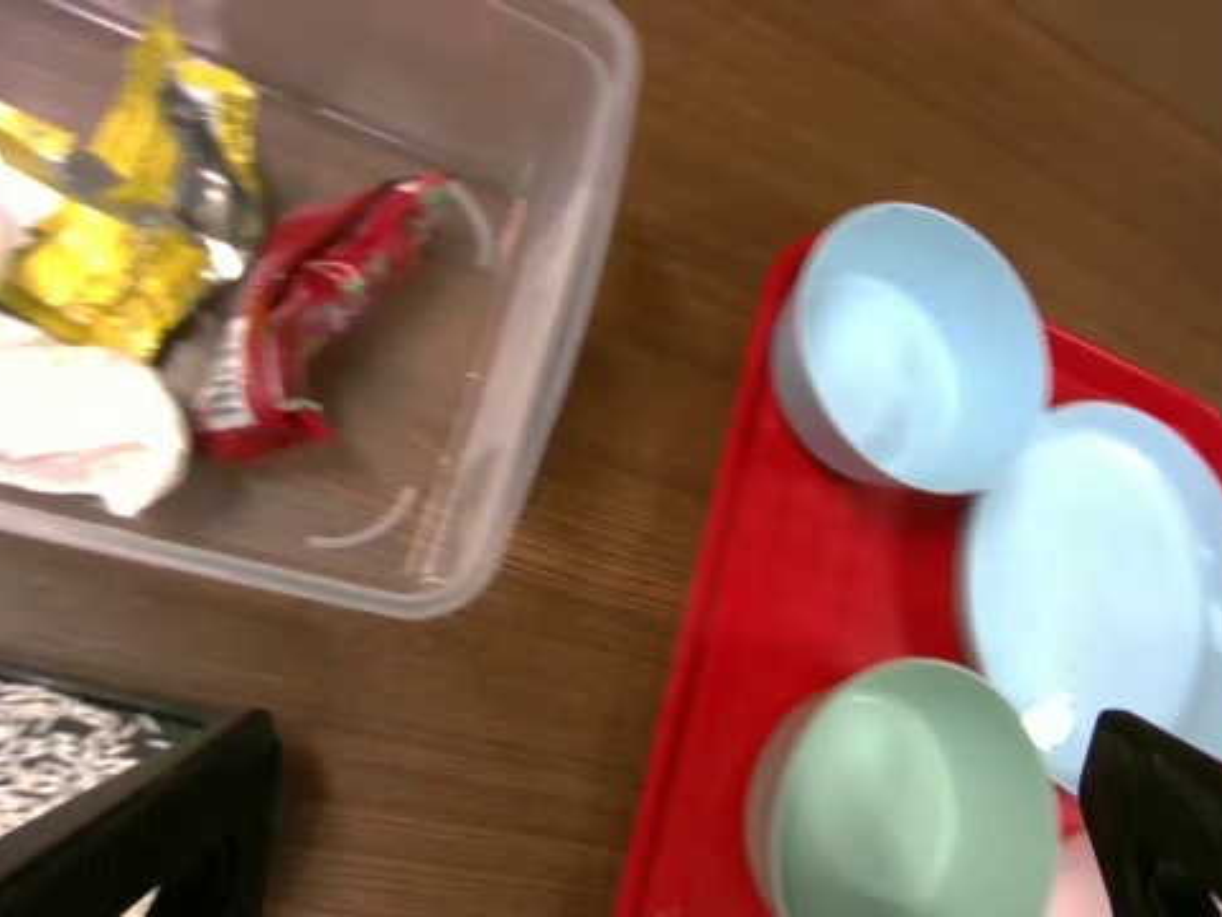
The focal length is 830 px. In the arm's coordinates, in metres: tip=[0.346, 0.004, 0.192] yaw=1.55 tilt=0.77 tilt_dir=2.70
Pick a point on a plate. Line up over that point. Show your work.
Plate: at (1111, 571)
Where the gripper would land: (467, 686)
Offset right in the picture ≈ 0.299 m
Offset up in the picture ≈ 0.051 m
Picture right, in the arm's axes = (cos(yaw), sin(yaw)) = (cos(1.55), sin(1.55)) = (0.021, 1.000)
Picture up, in the arm's axes = (-sin(yaw), cos(yaw)) = (-1.000, 0.021)
Move = offset right × picture right + offset up × picture up = 0.299 × (0.021, 1.000) + 0.051 × (-1.000, 0.021) = (-0.045, 0.300) m
Target = tip + move = (0.346, 0.004) + (-0.045, 0.300) = (0.301, 0.304) m
Length of the move = √((-0.045)² + 0.300²) = 0.303 m
Lined up before moving (within 0.02 m)? 0.303 ≥ 0.02, so no
